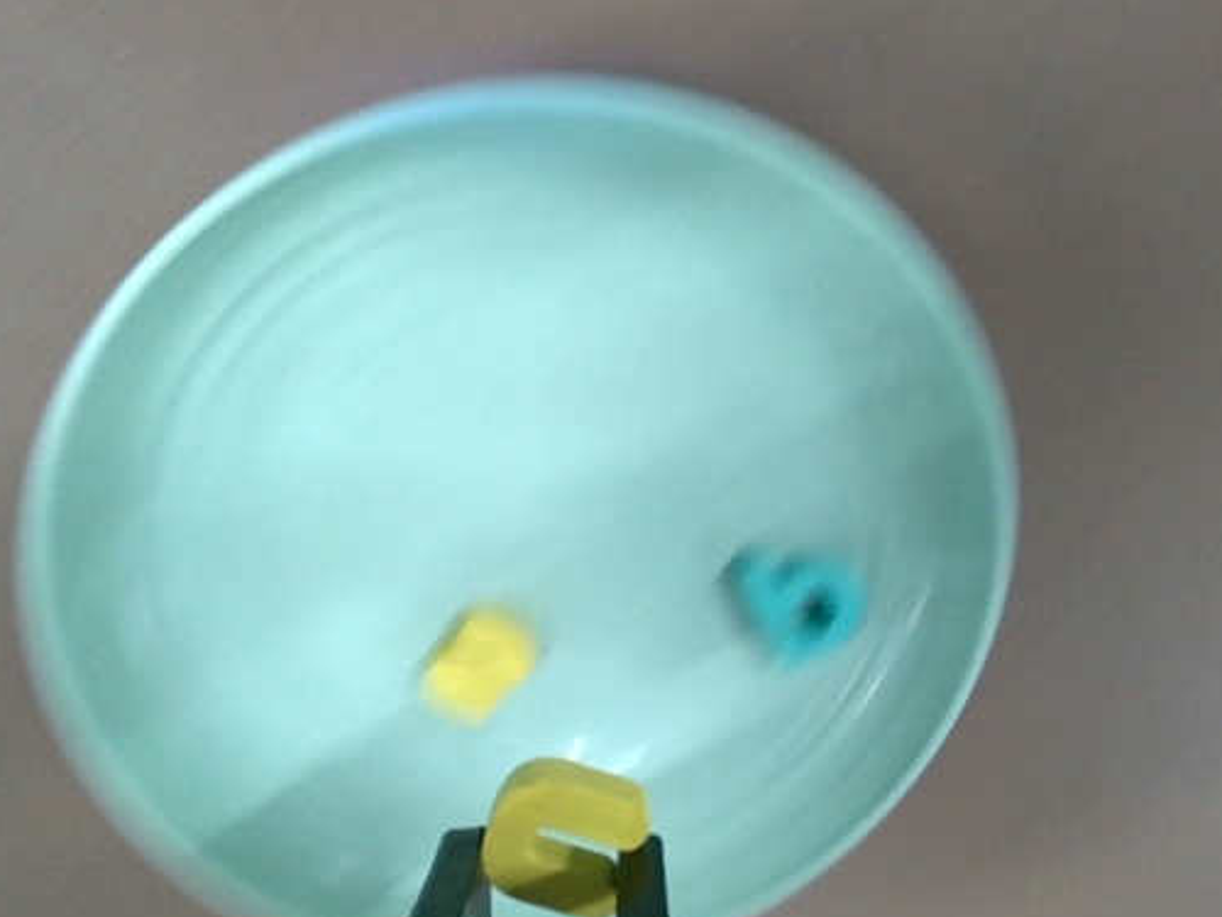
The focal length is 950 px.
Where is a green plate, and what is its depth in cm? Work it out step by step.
Pixel: (516, 372)
Opposite edges: (19, 529), (1015, 488)
Apparent size = sqrt((1015 - 19)^2 + (529 - 488)^2) = 997 px
True size: about 19.4 cm
Distance from the camera = focal length * true size / apparent size = 950 * 19.4 / 997 = 18.5 cm
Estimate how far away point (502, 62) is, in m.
0.17
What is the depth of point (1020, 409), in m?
0.22
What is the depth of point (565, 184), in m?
0.18
